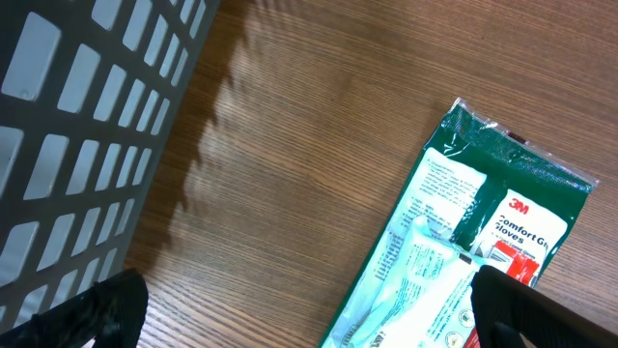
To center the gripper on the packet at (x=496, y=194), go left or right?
The packet at (x=496, y=194)? right.
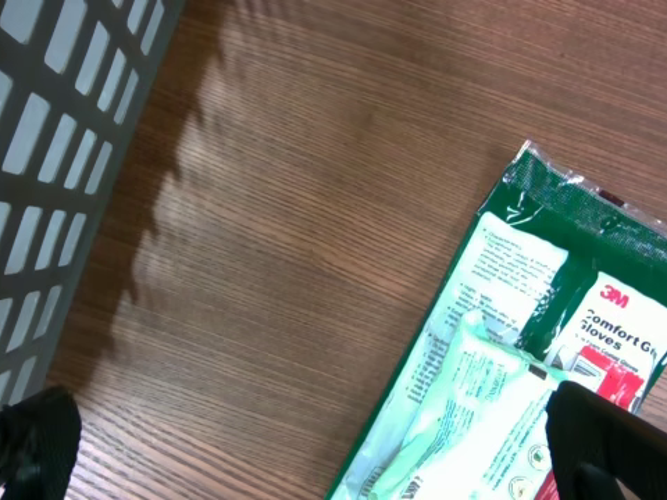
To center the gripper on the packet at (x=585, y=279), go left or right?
The packet at (x=585, y=279)? right.
